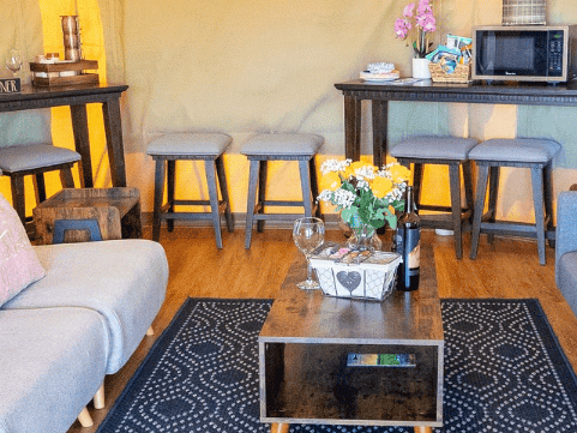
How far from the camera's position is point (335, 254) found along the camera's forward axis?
9.00 feet

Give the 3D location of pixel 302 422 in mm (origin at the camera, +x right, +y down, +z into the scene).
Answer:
(47, 609, 2451)

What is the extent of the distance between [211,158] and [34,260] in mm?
1824

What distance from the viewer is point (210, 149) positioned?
4.75 m

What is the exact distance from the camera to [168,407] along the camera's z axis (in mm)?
2980

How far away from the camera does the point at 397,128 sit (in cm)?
517

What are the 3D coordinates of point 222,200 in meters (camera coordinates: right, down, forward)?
(-0.40, -0.10, 5.22)

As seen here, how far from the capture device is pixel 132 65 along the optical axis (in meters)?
5.35

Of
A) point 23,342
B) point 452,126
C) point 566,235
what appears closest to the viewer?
point 23,342

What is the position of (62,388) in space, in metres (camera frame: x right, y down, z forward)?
(-0.65, 0.50, 2.48)

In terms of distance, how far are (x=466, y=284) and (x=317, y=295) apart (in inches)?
62.4

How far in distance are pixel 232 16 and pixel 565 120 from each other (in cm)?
215

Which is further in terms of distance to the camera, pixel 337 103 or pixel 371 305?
pixel 337 103

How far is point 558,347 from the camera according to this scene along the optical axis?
3.30 meters

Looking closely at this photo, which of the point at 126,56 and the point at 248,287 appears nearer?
the point at 248,287

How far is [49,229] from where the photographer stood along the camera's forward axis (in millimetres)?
4026

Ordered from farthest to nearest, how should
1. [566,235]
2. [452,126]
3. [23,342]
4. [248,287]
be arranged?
[452,126] > [248,287] > [566,235] > [23,342]

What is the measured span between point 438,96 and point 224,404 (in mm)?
2269

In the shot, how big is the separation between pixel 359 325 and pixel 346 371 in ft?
0.95

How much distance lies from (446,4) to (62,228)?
2.59 meters

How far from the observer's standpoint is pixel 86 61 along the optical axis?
16.6 feet

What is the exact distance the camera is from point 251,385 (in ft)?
10.2

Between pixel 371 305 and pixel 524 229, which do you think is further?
pixel 524 229
